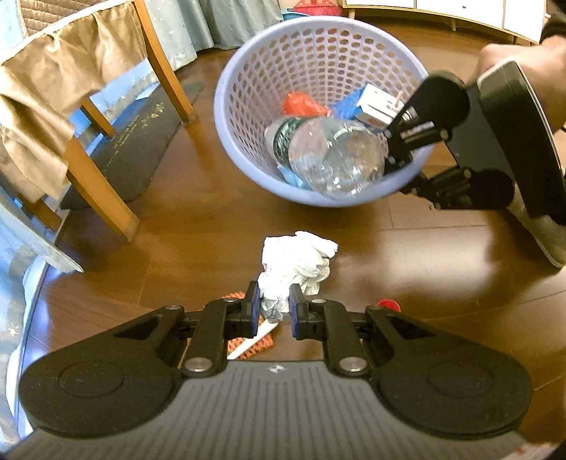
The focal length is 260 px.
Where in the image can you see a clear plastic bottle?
[332, 156]

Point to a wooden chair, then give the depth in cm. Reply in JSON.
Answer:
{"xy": [95, 185], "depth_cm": 36.7}

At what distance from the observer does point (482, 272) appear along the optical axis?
0.987 ft

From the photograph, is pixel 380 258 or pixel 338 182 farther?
pixel 380 258

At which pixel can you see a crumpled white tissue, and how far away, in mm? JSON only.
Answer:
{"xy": [294, 263], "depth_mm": 146}

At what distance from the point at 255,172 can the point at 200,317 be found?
17.7cm

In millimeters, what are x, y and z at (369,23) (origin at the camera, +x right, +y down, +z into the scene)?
(491, -1087, 1064)

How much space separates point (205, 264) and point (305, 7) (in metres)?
1.47

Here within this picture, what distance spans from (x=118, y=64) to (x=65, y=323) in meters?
0.51

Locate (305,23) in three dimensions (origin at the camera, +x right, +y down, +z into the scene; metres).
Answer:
(0.033, -0.250, 0.259)

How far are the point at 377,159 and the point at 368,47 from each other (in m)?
0.20

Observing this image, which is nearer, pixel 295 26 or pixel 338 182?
pixel 338 182

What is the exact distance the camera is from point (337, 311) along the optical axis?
9.3 centimetres

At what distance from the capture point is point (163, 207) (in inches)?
19.79

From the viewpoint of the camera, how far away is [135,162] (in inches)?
24.69

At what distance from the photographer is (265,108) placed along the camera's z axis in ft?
1.10

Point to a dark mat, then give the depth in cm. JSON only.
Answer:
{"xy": [141, 141], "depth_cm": 68.8}

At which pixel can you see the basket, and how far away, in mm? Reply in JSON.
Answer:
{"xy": [248, 61], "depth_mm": 269}

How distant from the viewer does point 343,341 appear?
0.233 feet

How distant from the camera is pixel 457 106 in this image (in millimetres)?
144

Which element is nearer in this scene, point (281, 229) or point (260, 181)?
point (260, 181)

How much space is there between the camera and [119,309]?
0.38 m
